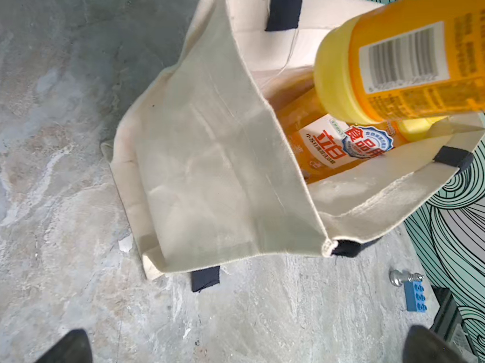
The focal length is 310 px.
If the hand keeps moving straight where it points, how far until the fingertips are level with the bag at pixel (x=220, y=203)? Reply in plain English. The gripper's remaining advance to be level with the bag at pixel (x=220, y=203) is 12.4cm.
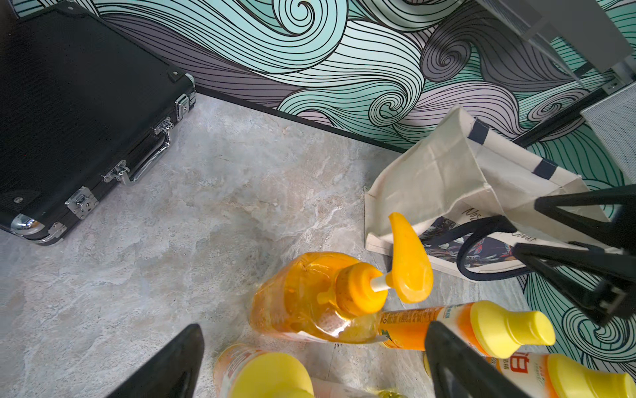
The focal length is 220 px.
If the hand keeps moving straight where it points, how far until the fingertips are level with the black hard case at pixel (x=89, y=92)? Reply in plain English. The gripper's remaining advance to be level with the black hard case at pixel (x=89, y=92) is 26.9cm.
